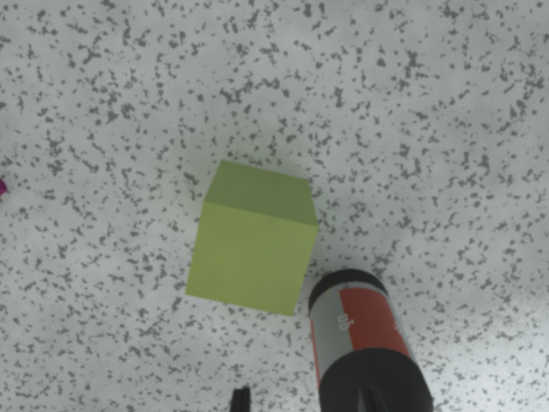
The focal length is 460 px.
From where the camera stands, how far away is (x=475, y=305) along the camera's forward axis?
0.271 metres

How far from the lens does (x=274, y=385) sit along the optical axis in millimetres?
291

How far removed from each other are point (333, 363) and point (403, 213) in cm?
9.3

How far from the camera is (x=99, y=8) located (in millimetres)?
215

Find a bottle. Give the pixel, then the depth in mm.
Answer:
[364,354], 194 mm

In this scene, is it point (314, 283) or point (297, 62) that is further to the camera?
point (314, 283)

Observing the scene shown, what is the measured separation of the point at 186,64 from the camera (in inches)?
8.83

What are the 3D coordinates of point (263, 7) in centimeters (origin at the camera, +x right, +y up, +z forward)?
(-0.5, 9.3, 21.5)

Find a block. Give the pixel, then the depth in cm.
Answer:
[254,239], 18.6 cm

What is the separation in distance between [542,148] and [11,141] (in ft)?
0.897

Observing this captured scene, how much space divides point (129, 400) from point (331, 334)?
15.6cm

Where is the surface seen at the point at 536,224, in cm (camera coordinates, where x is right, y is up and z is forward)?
(14.3, -1.0, 25.3)

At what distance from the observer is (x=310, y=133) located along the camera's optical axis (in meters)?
0.236

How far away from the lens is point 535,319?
27.4cm

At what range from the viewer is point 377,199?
9.77 inches

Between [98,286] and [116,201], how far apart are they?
0.178 feet

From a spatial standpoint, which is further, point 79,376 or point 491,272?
point 79,376

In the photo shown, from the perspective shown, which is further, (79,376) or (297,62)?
(79,376)

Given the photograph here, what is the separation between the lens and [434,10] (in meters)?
0.215
